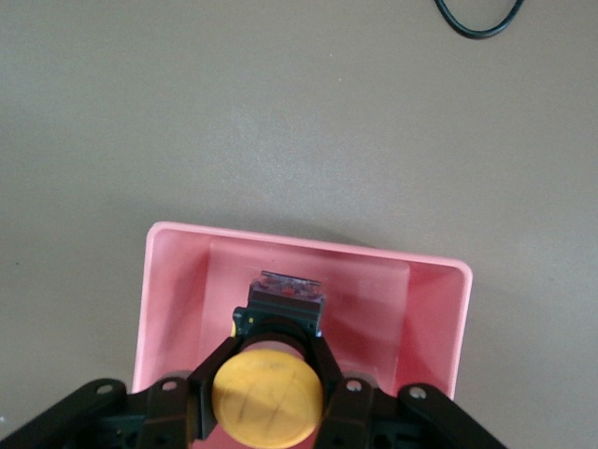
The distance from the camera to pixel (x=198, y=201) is 232 mm.
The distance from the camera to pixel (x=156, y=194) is 234 mm.
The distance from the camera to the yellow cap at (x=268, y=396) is 119 mm.
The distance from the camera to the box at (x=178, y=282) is 190 mm.
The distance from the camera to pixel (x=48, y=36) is 234 mm.
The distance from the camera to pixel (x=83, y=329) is 238 mm.
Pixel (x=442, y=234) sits 226 mm from the camera.
